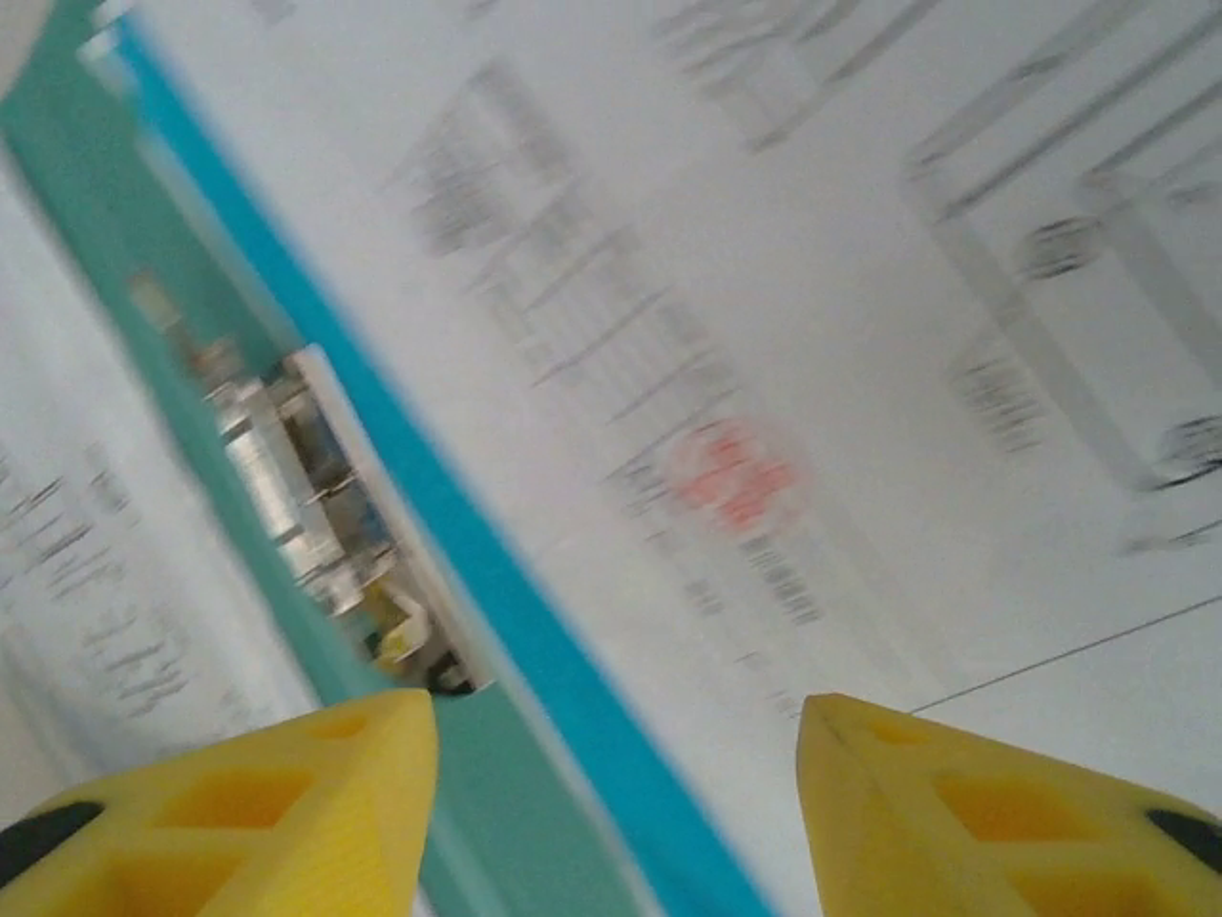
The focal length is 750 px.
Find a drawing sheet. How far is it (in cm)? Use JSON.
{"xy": [799, 314], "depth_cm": 13.2}
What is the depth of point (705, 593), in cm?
15.8
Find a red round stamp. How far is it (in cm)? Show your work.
Location: (732, 472)
Opposite edges: (691, 430), (786, 524)
Span in pixels = sqrt((786 - 691)**2 + (524 - 430)**2) = 134 px
Real span ~ 2.6 cm
Distance = focal length * real span / span in pixels = 750 * 2.6 / 134 = 14.6 cm
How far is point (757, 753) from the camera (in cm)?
16.5
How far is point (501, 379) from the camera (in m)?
0.164
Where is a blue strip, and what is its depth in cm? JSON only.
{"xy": [697, 879], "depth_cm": 18.5}
